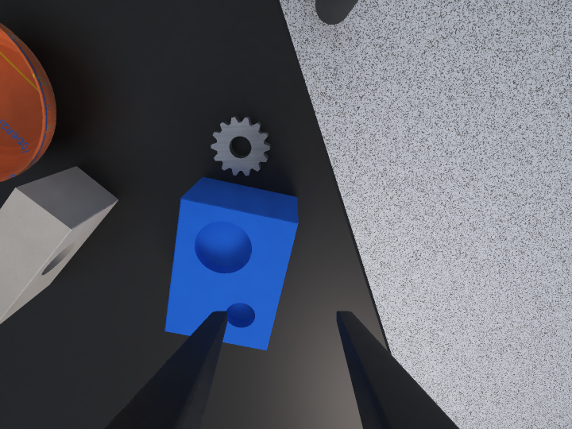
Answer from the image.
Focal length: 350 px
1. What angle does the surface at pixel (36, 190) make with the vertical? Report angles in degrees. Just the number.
0
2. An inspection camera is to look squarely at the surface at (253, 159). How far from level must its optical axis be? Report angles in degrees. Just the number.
90
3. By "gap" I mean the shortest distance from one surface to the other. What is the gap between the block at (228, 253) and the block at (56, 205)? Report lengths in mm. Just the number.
50
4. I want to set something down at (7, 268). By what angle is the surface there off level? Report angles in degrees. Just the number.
0
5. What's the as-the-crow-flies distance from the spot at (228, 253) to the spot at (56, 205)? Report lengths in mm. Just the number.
90
